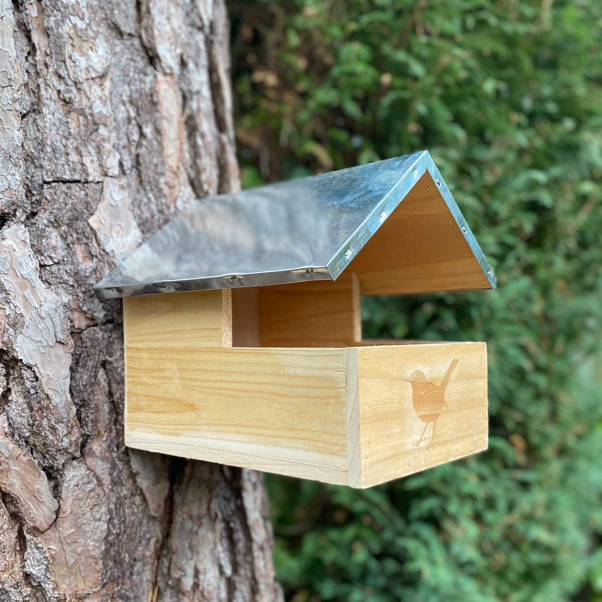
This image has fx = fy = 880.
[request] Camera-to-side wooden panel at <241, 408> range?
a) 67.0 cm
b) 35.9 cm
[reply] a) 67.0 cm
